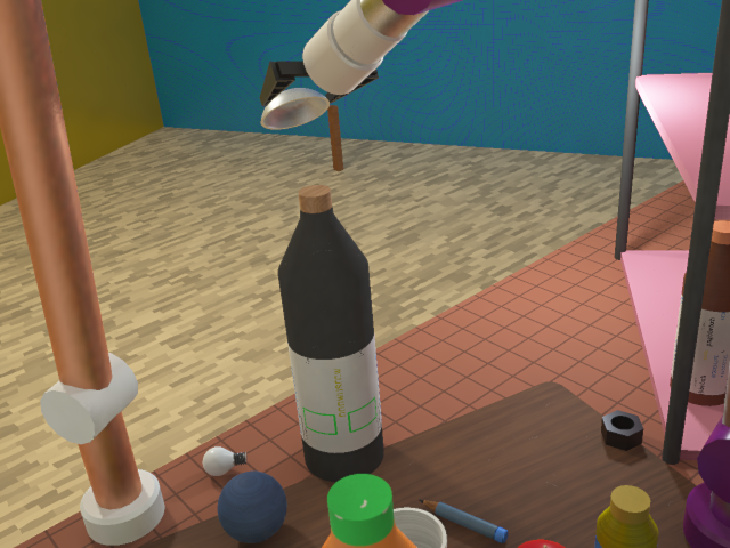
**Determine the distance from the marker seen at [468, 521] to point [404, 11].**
Around 18.4 in.

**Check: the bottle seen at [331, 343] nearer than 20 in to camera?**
no

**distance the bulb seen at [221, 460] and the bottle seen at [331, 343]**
I'd say 8.0 in.

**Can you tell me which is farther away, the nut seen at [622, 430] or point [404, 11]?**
The nut seen at [622, 430], it's more distant.

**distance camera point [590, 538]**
I'd say 28.2 in.

